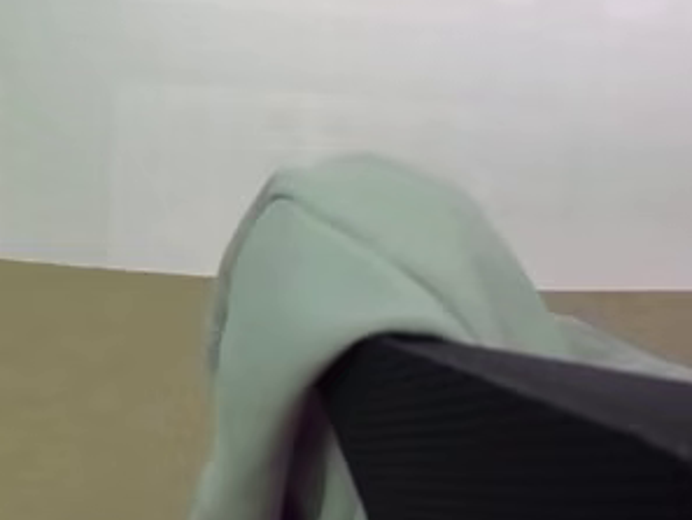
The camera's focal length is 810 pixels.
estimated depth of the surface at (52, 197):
0.56 m
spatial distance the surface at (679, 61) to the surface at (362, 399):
0.63 m
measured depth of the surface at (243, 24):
0.55 m
